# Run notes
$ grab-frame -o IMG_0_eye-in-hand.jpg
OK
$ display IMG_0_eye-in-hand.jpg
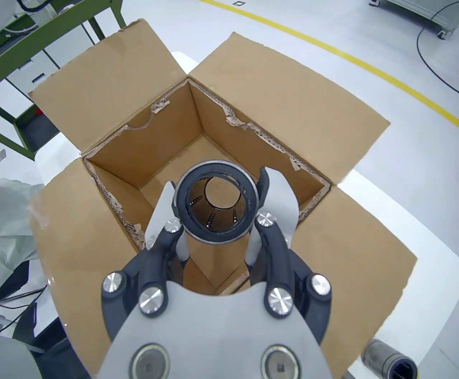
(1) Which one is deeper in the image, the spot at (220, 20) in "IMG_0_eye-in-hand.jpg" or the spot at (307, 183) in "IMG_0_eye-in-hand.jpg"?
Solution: spot at (220, 20) in "IMG_0_eye-in-hand.jpg"
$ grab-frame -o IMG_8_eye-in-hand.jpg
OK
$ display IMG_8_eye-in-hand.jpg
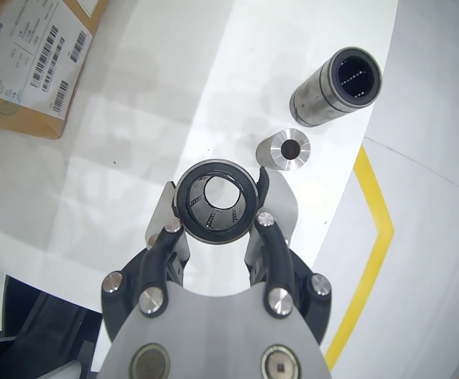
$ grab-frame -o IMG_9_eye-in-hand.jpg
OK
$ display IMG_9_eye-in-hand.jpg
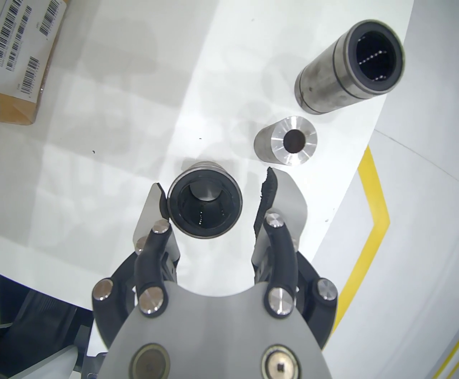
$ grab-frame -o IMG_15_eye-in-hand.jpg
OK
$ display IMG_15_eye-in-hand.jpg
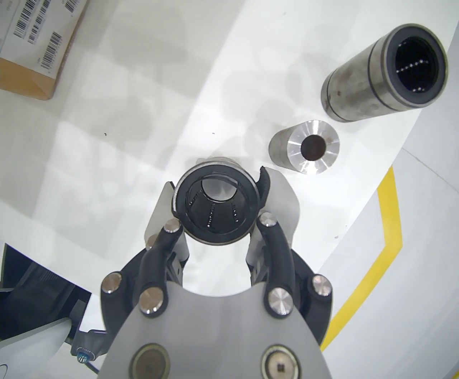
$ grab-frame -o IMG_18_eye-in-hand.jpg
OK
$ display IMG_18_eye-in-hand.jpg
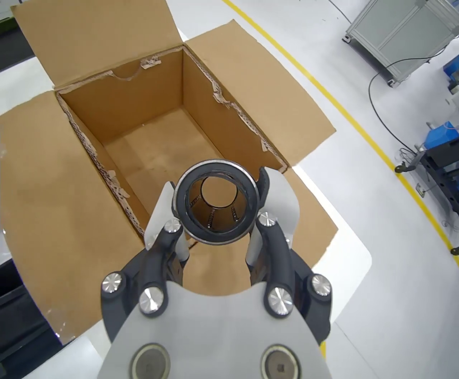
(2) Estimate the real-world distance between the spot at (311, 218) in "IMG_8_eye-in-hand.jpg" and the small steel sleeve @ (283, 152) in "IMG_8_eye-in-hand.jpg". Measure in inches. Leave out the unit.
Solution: 4.1
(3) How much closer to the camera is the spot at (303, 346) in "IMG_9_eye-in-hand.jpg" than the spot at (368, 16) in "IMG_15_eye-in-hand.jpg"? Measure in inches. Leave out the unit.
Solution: 3.7
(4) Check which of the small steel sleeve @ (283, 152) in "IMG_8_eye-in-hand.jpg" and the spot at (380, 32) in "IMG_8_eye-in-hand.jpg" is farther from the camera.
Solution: spot at (380, 32) in "IMG_8_eye-in-hand.jpg"
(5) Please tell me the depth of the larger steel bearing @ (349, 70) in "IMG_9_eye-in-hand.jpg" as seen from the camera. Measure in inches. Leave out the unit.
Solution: 4.0
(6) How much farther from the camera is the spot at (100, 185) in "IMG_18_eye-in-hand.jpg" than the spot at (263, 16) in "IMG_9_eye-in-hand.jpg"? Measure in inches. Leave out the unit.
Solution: 1.9
